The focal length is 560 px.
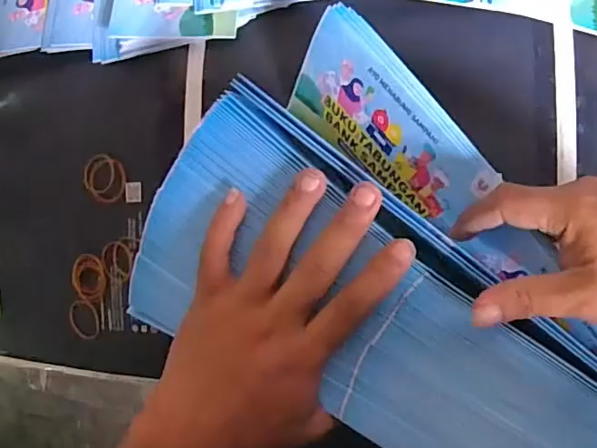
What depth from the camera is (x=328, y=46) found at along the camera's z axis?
1.119 ft

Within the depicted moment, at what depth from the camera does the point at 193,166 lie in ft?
1.059

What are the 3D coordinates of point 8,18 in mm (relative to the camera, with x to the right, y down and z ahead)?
(-277, -185, 442)

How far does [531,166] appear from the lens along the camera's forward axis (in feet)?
1.219

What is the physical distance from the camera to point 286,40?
1.356 ft

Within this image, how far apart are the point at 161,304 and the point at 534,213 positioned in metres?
0.225

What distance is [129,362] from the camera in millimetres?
467

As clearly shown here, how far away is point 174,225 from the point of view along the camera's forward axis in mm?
329

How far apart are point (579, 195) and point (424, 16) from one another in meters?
0.196

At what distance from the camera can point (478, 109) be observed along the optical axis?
383mm

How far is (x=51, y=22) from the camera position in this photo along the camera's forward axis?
44.4 cm

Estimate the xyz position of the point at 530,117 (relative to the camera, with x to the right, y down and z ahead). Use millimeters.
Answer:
(163, -78, 369)

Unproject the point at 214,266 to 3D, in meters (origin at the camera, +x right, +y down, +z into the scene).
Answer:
(-0.047, 0.023, 0.306)

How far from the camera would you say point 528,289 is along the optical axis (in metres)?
0.259
